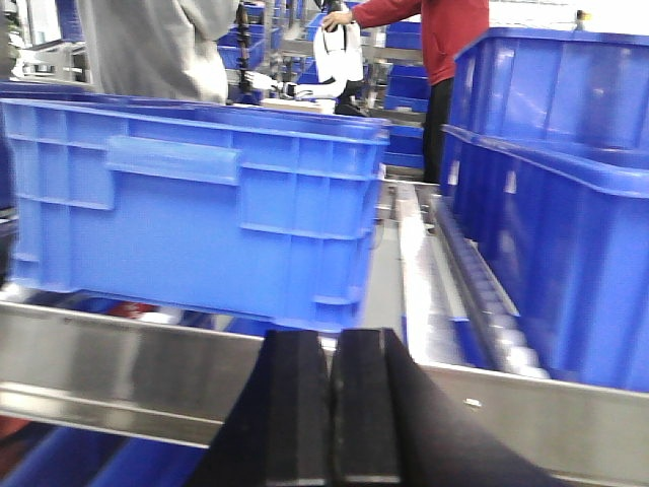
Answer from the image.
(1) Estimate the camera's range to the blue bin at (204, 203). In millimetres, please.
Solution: 398 millimetres
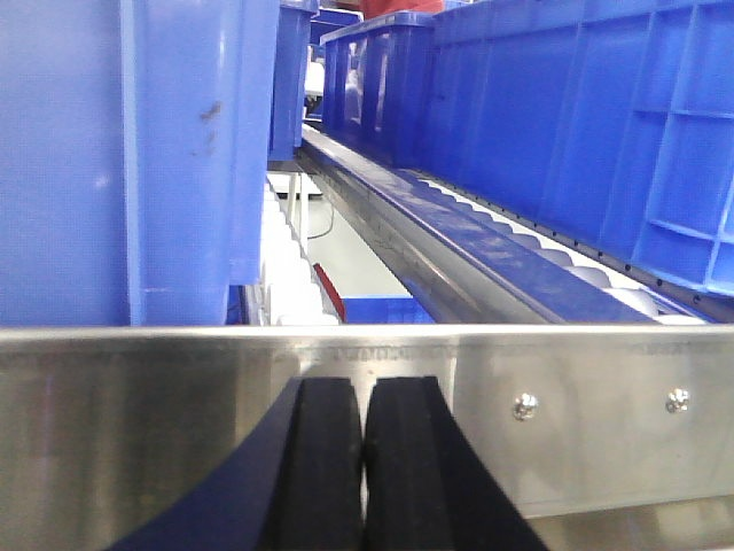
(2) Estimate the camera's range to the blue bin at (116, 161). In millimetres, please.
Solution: 172 millimetres
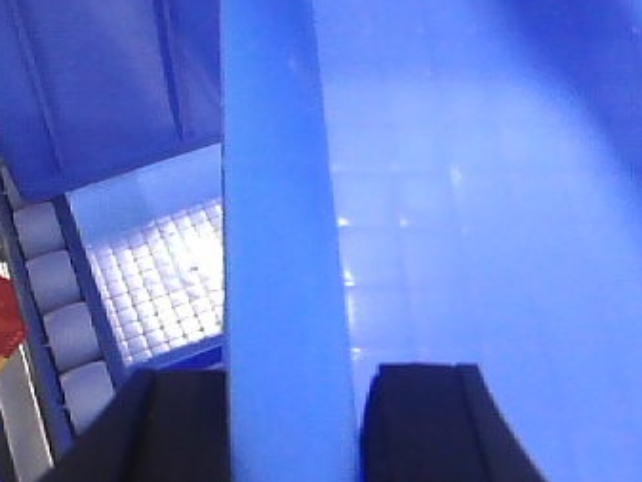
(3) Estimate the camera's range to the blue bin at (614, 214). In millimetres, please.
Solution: 325 millimetres
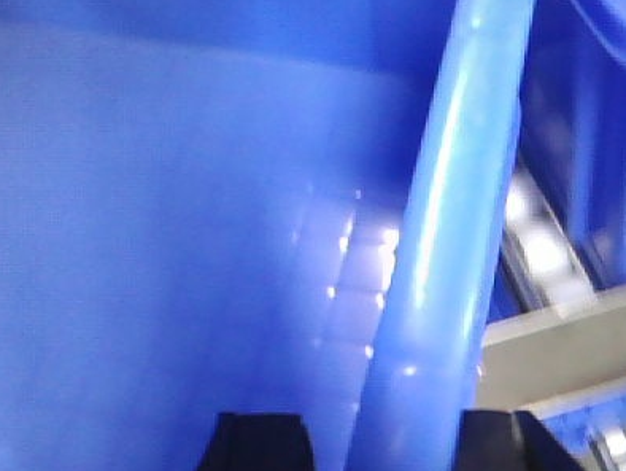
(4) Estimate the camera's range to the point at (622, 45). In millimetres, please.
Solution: 246 millimetres
